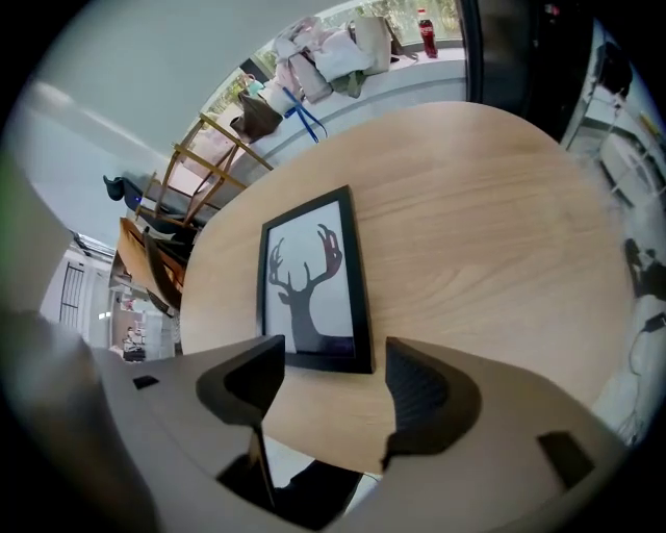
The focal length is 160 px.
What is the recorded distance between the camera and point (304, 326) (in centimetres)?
17.0

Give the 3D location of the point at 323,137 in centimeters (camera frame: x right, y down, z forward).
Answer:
(-5.9, -66.7, 70.0)

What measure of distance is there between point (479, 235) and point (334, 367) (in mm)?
188

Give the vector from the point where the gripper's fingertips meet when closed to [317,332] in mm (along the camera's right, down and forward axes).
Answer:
(-11, 21, 54)

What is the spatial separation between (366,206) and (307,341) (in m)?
0.168

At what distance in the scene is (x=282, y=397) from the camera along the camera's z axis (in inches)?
6.43

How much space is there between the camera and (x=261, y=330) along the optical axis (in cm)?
19.8

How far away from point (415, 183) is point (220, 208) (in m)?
1.473

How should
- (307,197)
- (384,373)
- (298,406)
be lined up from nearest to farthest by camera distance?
(384,373) < (298,406) < (307,197)

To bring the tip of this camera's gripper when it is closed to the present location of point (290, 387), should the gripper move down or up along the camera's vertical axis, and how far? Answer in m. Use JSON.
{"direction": "down", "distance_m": 0.100}

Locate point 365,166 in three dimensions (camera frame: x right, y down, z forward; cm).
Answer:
(4.3, -13.3, 19.1)

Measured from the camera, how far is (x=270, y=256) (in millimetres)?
225

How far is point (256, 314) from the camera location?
8.26 inches

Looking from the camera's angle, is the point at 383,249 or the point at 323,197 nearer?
the point at 383,249

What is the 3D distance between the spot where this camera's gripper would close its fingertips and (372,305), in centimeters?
5.9

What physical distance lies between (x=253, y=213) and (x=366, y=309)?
289 millimetres

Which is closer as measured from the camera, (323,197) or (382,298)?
(382,298)

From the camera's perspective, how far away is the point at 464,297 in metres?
0.109

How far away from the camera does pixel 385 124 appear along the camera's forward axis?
198 mm

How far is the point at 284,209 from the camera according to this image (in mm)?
246

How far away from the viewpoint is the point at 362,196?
0.181 metres

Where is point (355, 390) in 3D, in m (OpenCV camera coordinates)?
(0.021, 0.125, 0.130)

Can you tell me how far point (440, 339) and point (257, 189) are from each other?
1.341ft

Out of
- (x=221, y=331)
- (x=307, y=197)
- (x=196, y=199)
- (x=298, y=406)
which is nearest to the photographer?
(x=298, y=406)

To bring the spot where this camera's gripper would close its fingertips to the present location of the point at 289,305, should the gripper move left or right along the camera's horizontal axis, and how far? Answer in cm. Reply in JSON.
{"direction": "left", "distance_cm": 4.8}

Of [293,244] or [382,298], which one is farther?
[293,244]

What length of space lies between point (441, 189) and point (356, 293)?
0.141 metres
